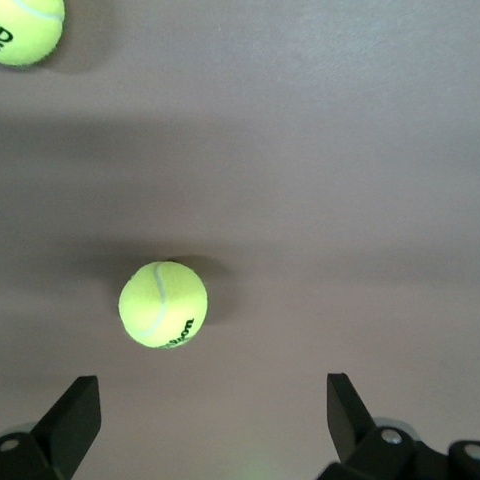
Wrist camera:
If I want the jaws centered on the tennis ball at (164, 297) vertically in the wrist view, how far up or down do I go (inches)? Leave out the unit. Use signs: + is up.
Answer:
+0.3
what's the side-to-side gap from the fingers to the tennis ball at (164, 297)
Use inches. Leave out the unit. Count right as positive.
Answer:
-1.6
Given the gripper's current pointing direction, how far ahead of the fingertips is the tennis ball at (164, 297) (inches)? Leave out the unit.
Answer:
4.5
